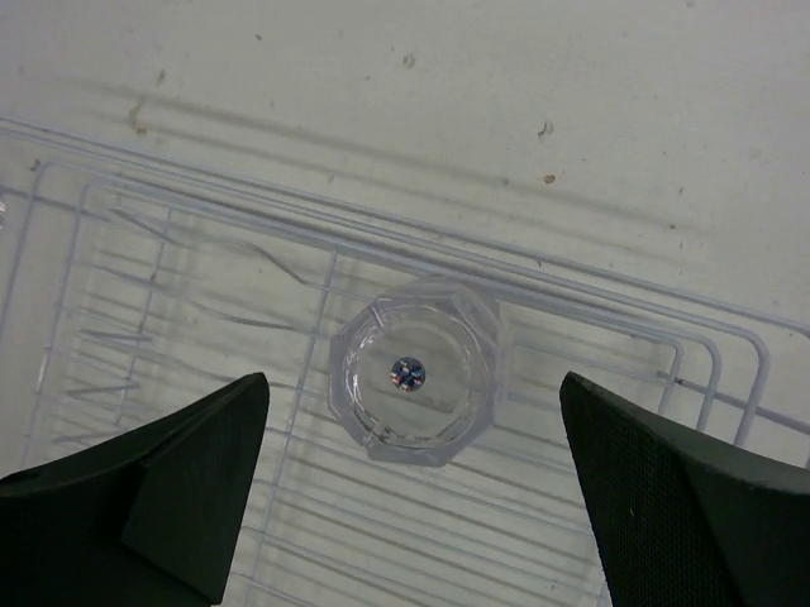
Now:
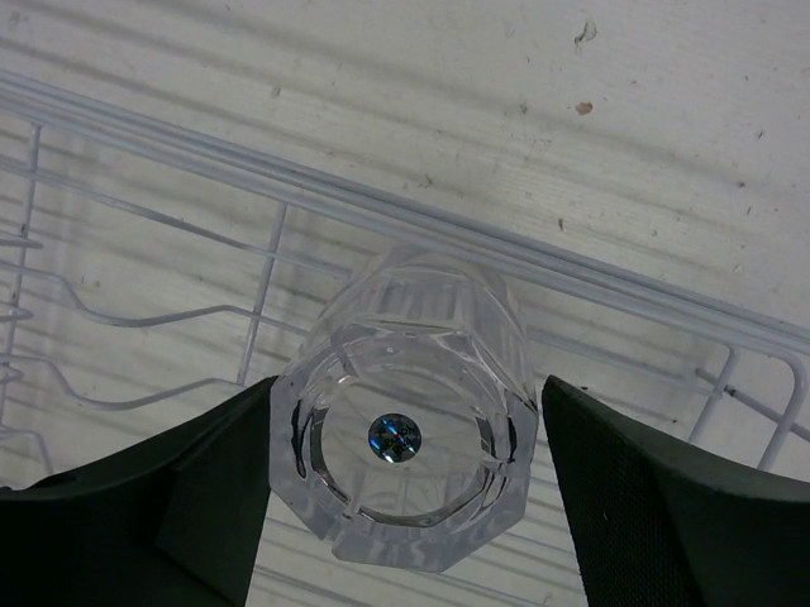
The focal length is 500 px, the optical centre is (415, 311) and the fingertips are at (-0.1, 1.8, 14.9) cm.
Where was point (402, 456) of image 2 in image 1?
[413, 387]
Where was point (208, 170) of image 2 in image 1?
[282, 223]
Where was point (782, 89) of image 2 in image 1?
[692, 158]
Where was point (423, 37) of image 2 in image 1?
[432, 138]
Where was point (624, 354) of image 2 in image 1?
[598, 360]
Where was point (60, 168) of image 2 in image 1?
[179, 238]
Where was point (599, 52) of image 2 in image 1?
[556, 141]
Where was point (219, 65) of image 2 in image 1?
[292, 164]
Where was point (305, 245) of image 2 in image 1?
[350, 286]
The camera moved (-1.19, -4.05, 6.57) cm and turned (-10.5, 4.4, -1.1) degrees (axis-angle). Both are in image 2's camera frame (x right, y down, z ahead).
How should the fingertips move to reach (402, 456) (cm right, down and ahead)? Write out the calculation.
Same point in image 1: (413, 387)
Lens distortion: small
Without the rotation = (413, 387) rotated by (10.5, -4.4, 1.1) degrees = (374, 294)
Disparity in y = 294 - 456 = -162 px
Pixels from centre = 294 - 311 = -17 px
Depth = (focal length × move down - pixels from centre × move ahead) / disparity = (500 × (-4.05) - (-17) × 6.57) / (-162) = (-2025 - (-111.69)) / (-162) = -1913.31 / (-162) = 11.8 cm
Right of the camera = (x - centre x) × depth / focal length = (402 - 415) × 11.8 / 500 = -0.3 cm
Down from the camera = (y - centre y) × depth / focal length = (456 - 311) × 11.8 / 500 = 3.4 cm
Offset = (right, down, depth) - fingertips = (-0.3, 3.4, 11.8) - (-0.1, 1.8, 14.9) = (-0.2, 1.6, -3.1) cm
Would the fingertips close on that exact spot? maybe
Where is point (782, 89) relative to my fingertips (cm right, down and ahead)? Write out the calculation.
Same point in image 1: (692, 158)
Lens distortion: small
Without the rotation = (692, 158) rotated by (10.5, -4.4, 1.1) degrees = (666, 65)
Disparity in x = 666 - 782 = -116 px
Pixels from centre = 666 - 415 = 251 px
Depth = (focal length × move right - pixels from centre × move ahead) / disparity = (500 × (-1.19) - 251 × 6.57) / (-116) = (-595 - 1649.07) / (-116) = -2244.07 / (-116) = 19.3 cm
Right of the camera ≈ 14.4 cm
Down from the camera ≈ -8.7 cm
Offset = (right, down, depth) - fingertips = (14.4, -8.7, 19.3) - (-0.1, 1.8, 14.9) = (14.5, -10.5, 4.4) cm
Would the fingertips close on that exact spot? no
